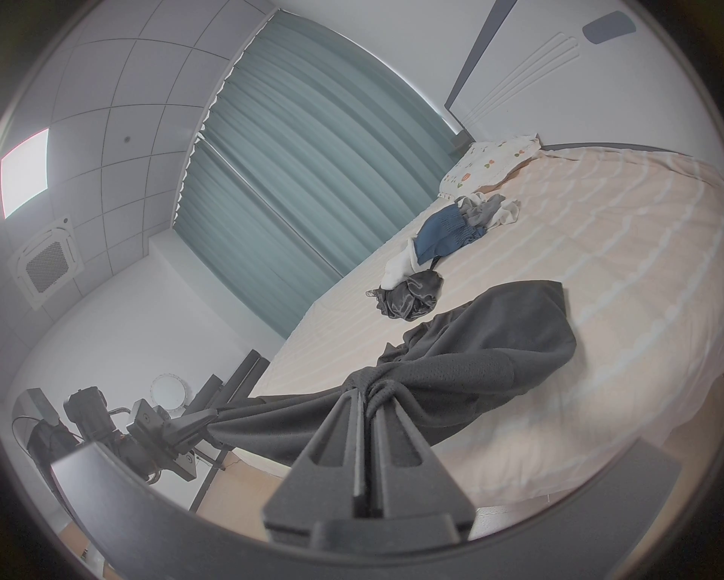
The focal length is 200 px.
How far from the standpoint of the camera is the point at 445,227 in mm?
507

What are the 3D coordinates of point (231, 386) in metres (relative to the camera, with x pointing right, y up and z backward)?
(-1.659, -1.236, -2.061)

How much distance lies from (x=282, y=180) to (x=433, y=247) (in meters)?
1.811

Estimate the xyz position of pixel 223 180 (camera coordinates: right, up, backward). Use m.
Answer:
(-1.609, 1.273, -1.798)

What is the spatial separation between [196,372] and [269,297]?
1490 millimetres

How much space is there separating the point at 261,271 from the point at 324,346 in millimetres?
1998

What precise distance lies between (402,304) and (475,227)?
29.8 cm

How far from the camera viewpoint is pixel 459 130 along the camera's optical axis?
1.101 metres

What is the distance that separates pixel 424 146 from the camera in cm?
133.4

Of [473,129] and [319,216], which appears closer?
[473,129]

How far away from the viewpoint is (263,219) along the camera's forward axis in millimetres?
1977

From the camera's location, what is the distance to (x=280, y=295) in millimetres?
2521

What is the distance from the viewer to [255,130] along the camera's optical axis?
57.31 inches

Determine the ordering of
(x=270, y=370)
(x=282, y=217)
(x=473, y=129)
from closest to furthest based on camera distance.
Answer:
(x=473, y=129)
(x=270, y=370)
(x=282, y=217)

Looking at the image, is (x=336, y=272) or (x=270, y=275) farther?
(x=270, y=275)

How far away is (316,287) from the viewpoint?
231.2 cm

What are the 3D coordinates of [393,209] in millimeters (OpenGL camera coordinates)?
(293, 726, -1666)

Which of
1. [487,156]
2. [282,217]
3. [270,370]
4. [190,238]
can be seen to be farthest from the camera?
[190,238]

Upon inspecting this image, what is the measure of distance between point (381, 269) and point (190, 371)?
286.4cm

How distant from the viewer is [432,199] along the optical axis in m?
1.549

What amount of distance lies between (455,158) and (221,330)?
11.524 feet

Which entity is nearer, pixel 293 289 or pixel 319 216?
pixel 319 216

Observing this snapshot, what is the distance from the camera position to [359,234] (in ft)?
6.122
